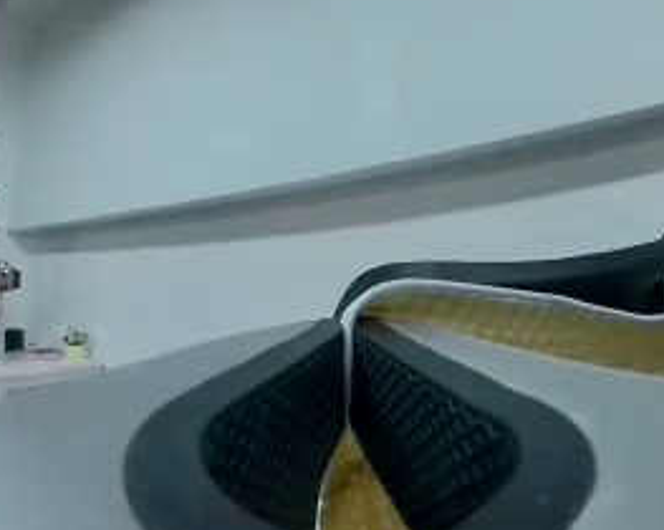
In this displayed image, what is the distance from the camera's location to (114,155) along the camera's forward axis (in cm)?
174.9

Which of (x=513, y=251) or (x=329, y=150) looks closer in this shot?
(x=513, y=251)

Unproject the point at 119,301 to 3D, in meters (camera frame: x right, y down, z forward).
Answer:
(-1.082, 0.239, 1.929)

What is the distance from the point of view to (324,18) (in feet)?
3.841

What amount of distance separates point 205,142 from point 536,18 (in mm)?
1293

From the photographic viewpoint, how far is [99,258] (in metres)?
2.010

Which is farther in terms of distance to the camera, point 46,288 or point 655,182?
point 46,288

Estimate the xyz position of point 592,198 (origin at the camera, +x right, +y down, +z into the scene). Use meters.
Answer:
(0.708, -0.139, 0.916)

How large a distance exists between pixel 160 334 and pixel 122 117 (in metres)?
1.084

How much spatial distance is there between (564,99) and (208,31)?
1.476 metres

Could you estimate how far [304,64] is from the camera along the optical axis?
1.222m

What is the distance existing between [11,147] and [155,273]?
6.190 ft

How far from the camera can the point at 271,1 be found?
127.8 cm

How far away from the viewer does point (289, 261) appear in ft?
4.688

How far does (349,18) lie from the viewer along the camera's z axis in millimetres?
1128

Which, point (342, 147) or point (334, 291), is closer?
point (342, 147)

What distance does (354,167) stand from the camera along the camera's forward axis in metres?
1.156

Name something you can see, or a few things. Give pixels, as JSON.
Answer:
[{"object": "garment", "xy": [602, 344]}, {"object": "chair", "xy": [627, 256]}]
